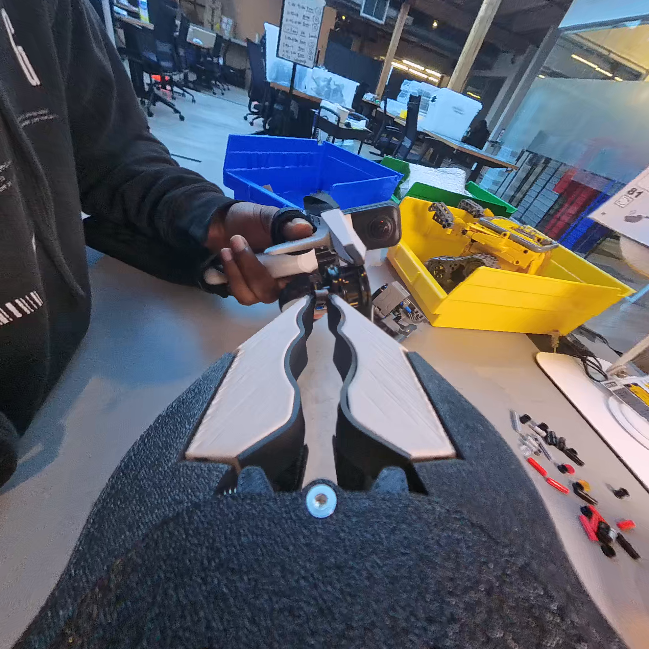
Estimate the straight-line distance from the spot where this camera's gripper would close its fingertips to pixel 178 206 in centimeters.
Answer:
20.8

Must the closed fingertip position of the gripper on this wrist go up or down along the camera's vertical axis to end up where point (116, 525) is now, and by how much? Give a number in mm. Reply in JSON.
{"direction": "down", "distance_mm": 52}

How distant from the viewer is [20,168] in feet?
0.53

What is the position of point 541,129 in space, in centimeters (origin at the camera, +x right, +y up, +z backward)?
(345.7, 310.1, -434.1)

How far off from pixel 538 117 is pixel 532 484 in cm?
649.8

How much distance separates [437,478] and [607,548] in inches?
10.85

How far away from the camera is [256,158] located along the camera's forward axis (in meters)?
0.50

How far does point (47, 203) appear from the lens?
0.18m

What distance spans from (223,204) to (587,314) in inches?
20.46

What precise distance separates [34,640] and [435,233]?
546mm

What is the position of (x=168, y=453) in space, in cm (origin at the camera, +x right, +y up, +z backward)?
(-3.6, -3.0, -6.4)

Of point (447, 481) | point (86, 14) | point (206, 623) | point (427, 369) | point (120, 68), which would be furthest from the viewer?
point (120, 68)

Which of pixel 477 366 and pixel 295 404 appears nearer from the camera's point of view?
pixel 295 404

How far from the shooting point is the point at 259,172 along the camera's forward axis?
0.52 m

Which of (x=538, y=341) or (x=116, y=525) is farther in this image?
(x=538, y=341)

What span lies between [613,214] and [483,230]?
13.2 centimetres

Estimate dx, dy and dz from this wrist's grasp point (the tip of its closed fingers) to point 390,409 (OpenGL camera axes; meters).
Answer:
(0.018, -0.038, 0.078)

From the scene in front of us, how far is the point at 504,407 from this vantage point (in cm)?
29.4

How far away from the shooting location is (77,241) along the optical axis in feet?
0.72

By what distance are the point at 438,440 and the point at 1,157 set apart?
0.784 feet

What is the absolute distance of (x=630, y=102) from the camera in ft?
10.80

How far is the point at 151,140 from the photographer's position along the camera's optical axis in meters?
0.30

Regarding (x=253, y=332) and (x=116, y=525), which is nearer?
(x=116, y=525)

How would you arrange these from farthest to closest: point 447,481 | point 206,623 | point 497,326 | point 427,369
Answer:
point 497,326
point 427,369
point 447,481
point 206,623

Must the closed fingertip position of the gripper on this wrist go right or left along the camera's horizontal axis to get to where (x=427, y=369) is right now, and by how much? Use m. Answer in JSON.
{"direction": "right", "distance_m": 0.033}

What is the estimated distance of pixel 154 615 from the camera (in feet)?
0.13

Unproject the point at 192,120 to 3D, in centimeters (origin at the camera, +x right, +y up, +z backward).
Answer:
(-183.3, 283.3, -378.1)
